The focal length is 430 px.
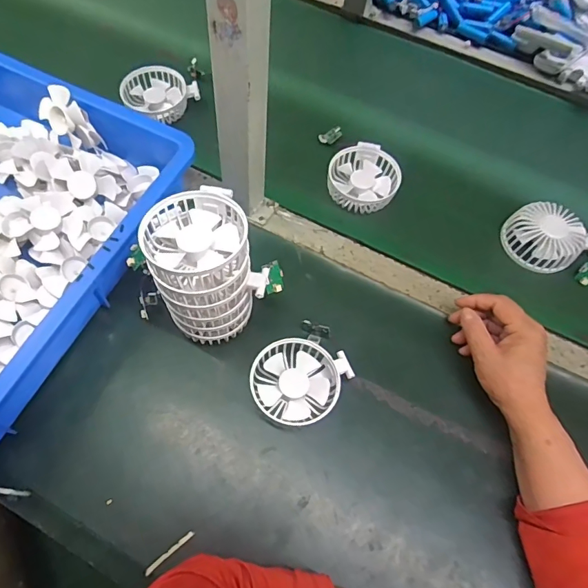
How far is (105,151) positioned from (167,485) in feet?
1.289

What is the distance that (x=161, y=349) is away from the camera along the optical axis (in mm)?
455

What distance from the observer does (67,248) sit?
448 millimetres

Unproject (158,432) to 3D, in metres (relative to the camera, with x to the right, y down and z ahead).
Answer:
(-0.143, 0.146, 0.421)

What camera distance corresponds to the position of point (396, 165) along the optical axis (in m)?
0.570

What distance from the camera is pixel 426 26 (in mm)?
724

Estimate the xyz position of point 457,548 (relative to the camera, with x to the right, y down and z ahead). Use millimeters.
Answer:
(152, 243, 403)

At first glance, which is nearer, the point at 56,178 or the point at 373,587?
the point at 373,587

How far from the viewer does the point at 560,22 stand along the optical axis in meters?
0.705

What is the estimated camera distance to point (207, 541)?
377 millimetres

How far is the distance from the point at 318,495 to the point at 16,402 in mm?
305

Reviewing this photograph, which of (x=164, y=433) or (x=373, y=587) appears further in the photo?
(x=164, y=433)

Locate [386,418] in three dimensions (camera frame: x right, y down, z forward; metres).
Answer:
(0.094, 0.134, 0.453)

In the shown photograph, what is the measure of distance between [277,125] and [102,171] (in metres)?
0.246

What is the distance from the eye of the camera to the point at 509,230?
56.9 centimetres

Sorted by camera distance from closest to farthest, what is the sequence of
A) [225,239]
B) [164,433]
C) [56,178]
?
1. [225,239]
2. [164,433]
3. [56,178]

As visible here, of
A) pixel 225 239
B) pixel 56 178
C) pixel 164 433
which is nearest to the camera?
pixel 225 239

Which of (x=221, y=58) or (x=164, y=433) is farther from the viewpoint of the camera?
(x=164, y=433)

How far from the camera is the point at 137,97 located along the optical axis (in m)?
0.593

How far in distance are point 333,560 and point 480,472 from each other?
17.3cm

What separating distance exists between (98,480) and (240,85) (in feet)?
1.285

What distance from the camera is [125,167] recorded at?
0.521 meters

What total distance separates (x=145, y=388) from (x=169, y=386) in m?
0.027
